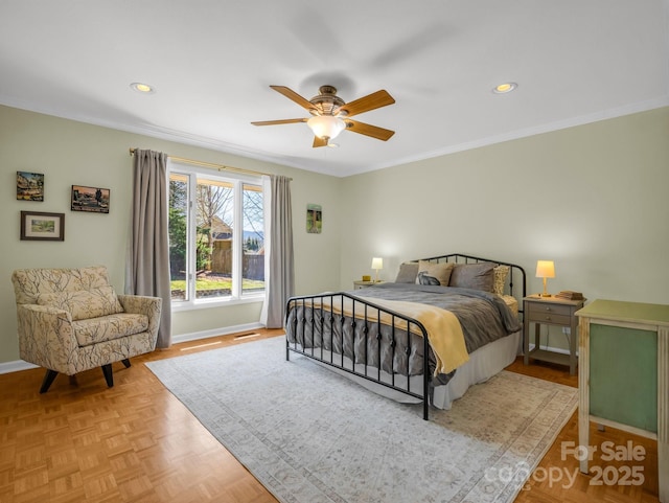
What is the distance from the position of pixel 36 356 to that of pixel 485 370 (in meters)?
3.88

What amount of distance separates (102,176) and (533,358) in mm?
5146

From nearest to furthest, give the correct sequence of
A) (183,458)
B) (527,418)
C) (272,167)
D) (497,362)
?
1. (183,458)
2. (527,418)
3. (497,362)
4. (272,167)

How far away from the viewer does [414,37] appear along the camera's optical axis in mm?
2223

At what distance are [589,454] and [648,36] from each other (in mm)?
2673

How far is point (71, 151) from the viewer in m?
3.55

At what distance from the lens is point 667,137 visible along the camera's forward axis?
3094 millimetres

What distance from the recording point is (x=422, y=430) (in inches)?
86.5

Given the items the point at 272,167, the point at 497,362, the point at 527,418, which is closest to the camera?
the point at 527,418

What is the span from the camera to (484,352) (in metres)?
2.99

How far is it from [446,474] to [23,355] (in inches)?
137

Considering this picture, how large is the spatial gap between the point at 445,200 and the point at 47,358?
469 centimetres

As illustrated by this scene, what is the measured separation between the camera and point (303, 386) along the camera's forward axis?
9.48ft

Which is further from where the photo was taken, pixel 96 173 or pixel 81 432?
pixel 96 173

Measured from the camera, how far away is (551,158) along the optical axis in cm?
375

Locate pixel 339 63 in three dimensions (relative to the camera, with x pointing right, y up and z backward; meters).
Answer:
(0.04, 1.44, -2.53)

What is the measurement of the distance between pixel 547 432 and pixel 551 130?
316 cm

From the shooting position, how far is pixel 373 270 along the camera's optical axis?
5.76 m

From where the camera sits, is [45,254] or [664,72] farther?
[45,254]

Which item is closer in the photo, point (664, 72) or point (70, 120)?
point (664, 72)

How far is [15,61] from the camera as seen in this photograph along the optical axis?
2.56 meters

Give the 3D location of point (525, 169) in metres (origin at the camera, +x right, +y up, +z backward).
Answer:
(2.28, 0.97, -3.95)

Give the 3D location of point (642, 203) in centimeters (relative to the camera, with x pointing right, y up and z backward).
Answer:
(298, 47, -321)
